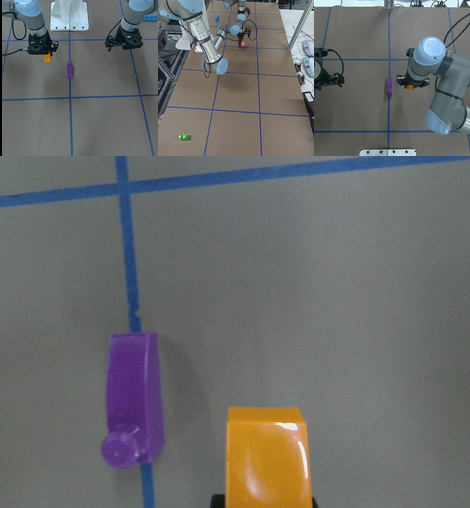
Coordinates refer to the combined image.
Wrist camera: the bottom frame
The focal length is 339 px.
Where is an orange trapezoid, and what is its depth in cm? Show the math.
Pixel: (269, 454)
Endpoints: (225, 457), (309, 457)
Apparent size = 309 - 225 = 84 px
Physical size ≈ 3.2 cm
Distance = focal length * physical size / apparent size = 339 * 3.2 / 84 = 12.9 cm
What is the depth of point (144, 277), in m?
0.282
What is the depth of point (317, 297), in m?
0.272
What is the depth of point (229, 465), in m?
0.130
